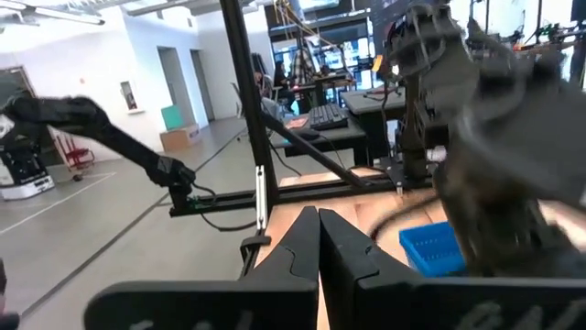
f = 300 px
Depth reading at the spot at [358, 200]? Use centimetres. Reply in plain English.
Approximately 69 cm.
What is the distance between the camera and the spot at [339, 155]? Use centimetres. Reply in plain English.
105 cm from the camera.
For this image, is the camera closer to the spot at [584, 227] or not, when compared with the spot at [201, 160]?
yes
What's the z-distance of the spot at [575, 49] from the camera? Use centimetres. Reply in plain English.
Maybe 326 cm.
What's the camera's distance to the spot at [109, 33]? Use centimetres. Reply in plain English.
Somewhere near 472 cm.
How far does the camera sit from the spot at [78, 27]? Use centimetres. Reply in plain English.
465 cm, roughly.
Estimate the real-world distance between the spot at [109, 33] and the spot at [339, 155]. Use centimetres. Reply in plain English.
approx 522 cm
